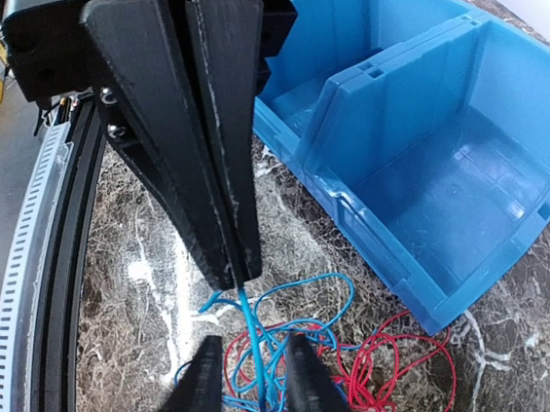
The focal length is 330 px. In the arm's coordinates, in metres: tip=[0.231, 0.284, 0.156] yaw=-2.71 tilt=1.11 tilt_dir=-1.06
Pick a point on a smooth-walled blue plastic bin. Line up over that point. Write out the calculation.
Smooth-walled blue plastic bin: pixel (496, 168)
Where the gripper would land: (291, 376)
Offset right in the picture ≈ 0.214 m
Offset up in the picture ≈ 0.151 m
Picture right, in the arm's axes = (cos(yaw), sin(yaw)) = (cos(-2.71), sin(-2.71)) = (-0.908, -0.418)
Picture up, in the arm's axes = (-sin(yaw), cos(yaw)) = (0.418, -0.908)
Move = offset right * picture right + offset up * picture up = 0.214 * (-0.908, -0.418) + 0.151 * (0.418, -0.908) = (-0.131, -0.227) m
Target = tip + move = (0.231, 0.284) + (-0.131, -0.227) = (0.100, 0.057) m
Distance to move = sqrt((-0.131)^2 + (-0.227)^2) = 0.262 m
Lined up to begin with (within 0.02 m)? 0.262 >= 0.02, so no
